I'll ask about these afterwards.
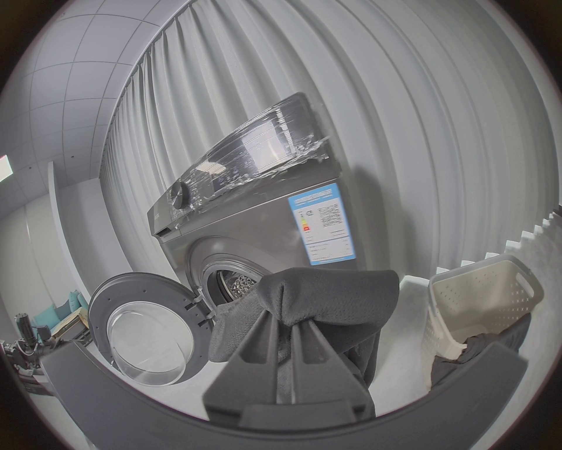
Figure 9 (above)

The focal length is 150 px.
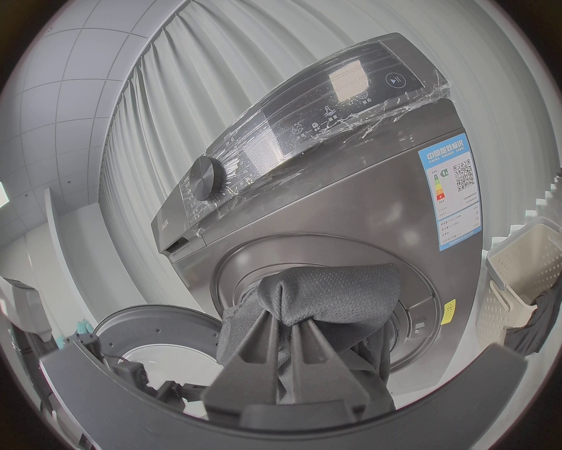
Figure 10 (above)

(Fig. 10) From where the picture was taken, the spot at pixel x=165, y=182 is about 95 centimetres away.
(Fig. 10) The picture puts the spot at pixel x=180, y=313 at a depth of 27 centimetres.
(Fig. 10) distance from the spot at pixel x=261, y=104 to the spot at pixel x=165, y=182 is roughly 119 centimetres
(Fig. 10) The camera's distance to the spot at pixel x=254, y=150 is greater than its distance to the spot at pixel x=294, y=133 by 2 centimetres.
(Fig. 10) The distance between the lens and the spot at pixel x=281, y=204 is 17 centimetres.
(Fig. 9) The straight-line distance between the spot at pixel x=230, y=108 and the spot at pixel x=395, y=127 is 85 centimetres.
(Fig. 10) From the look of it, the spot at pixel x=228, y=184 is 18 centimetres from the camera.
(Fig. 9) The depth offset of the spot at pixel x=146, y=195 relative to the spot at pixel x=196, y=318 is 83 centimetres.
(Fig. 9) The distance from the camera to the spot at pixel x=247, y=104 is 69 centimetres.
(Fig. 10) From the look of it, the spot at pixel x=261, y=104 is 14 centimetres from the camera.
